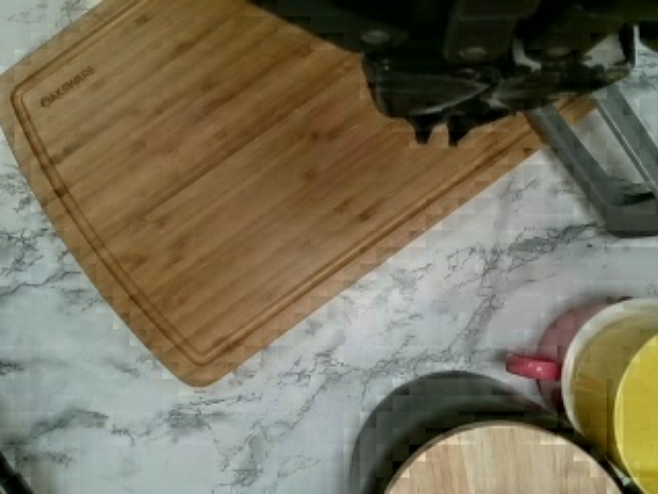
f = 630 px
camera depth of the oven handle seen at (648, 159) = 17 inches.
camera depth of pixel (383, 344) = 20 inches.
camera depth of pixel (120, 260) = 19 inches.
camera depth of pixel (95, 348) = 20 inches.
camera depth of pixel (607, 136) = 20 inches.
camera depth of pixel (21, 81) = 20 inches.
